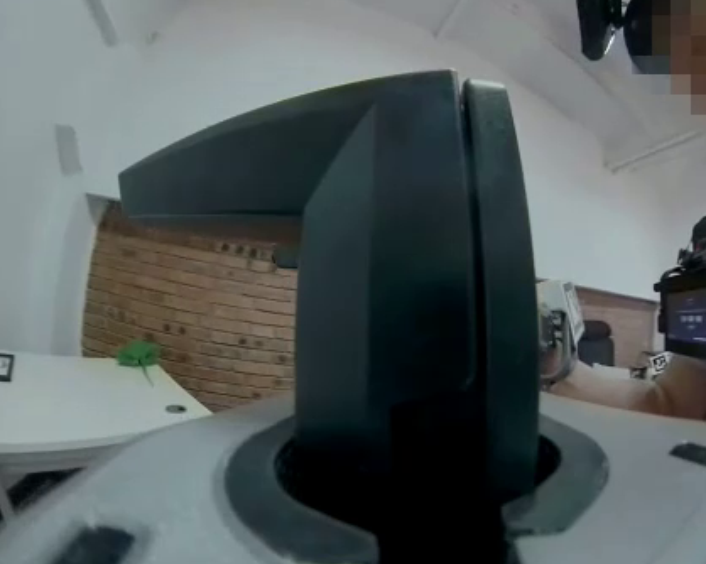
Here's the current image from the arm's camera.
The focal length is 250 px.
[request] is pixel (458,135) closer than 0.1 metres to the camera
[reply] yes
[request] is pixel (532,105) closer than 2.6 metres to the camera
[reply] yes
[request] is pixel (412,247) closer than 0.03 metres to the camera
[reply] no
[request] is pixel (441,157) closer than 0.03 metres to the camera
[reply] no
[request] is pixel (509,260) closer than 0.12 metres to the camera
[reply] yes
